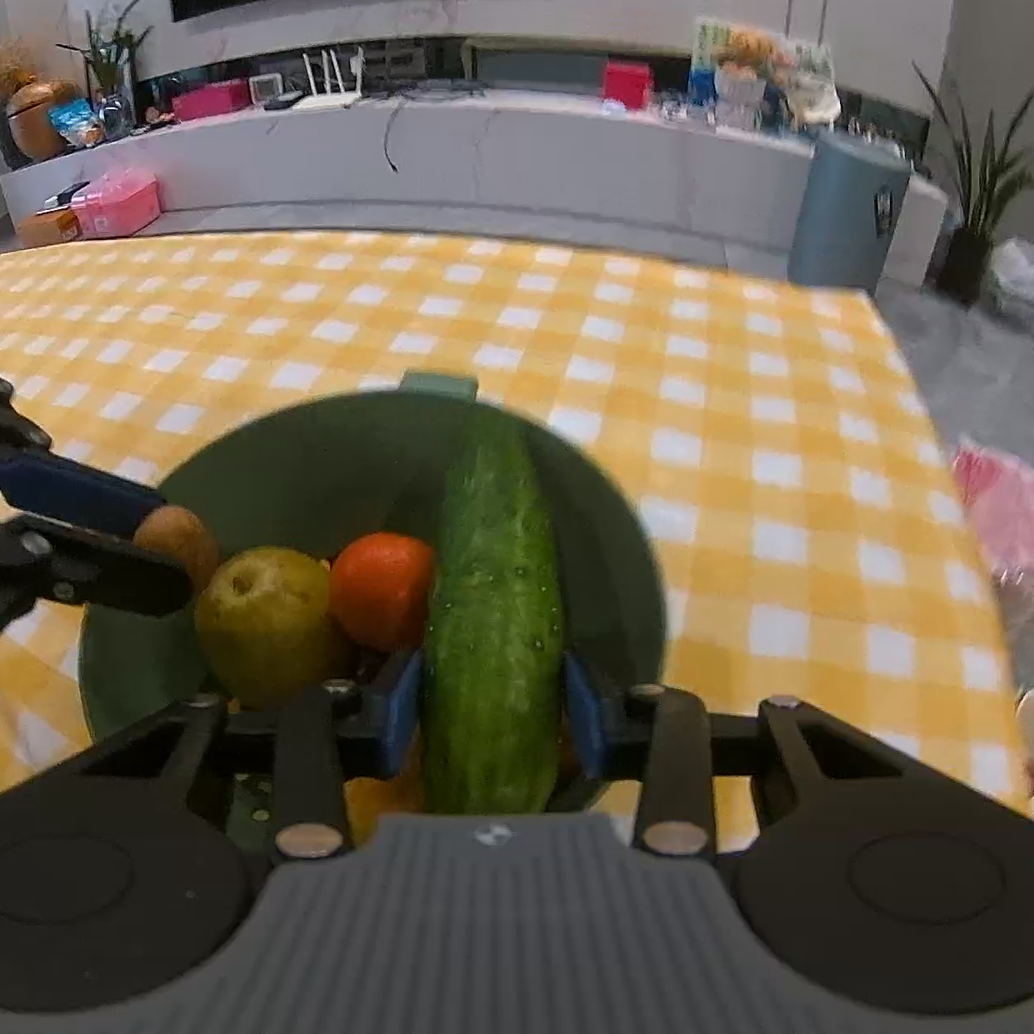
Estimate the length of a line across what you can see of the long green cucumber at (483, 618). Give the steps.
Actual size: about 3.2 cm
Edge pixels: (428, 617), (562, 621)
Size in pixels = sqrt((562 - 428)^2 + (621 - 617)^2) = 134 px
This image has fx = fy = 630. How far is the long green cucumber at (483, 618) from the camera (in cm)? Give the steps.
Distance = focal length * actual size / size in pixels = 630 * 3.2 / 134 = 15.0 cm
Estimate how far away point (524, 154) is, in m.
1.498
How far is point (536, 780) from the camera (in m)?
0.121
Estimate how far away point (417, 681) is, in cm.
13.4
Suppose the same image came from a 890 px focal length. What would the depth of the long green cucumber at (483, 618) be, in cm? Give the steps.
Distance = focal length * actual size / size in pixels = 890 * 3.2 / 134 = 21.3 cm
